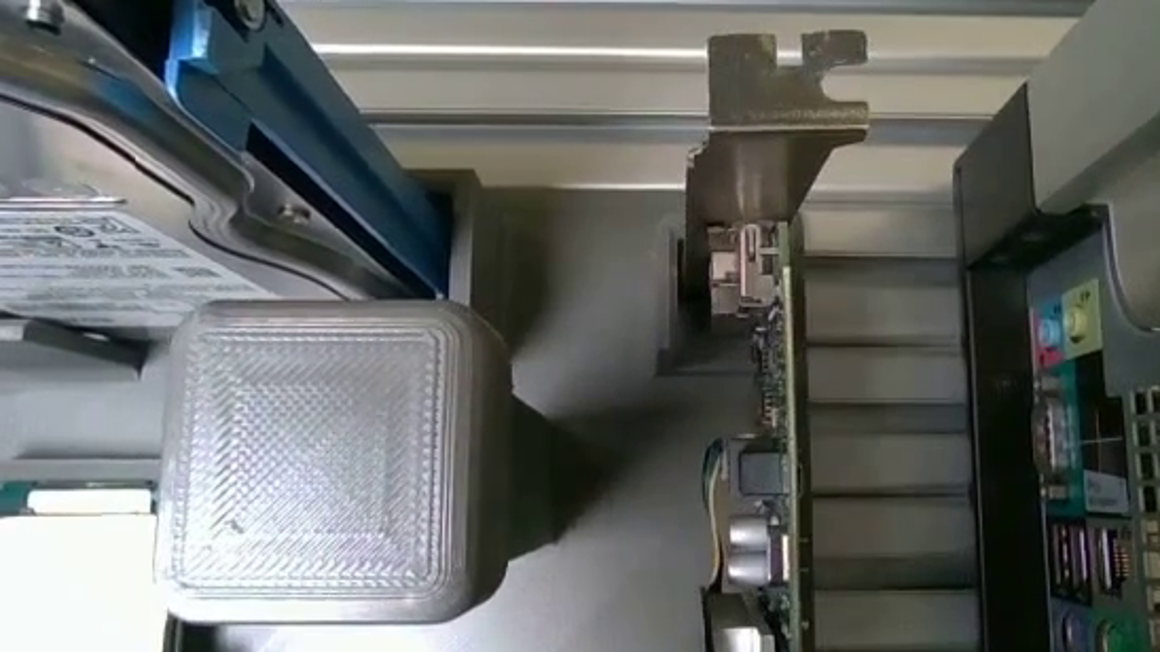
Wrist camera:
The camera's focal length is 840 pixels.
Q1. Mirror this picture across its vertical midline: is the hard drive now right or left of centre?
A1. right

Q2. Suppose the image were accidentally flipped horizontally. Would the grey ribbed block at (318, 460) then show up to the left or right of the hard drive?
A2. left

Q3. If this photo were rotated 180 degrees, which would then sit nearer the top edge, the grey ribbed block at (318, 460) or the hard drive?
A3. the grey ribbed block

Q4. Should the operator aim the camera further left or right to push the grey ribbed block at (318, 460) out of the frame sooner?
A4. right

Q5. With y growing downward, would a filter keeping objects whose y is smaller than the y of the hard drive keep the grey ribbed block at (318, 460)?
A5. no

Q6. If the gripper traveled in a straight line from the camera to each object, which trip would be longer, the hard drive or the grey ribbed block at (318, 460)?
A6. the hard drive

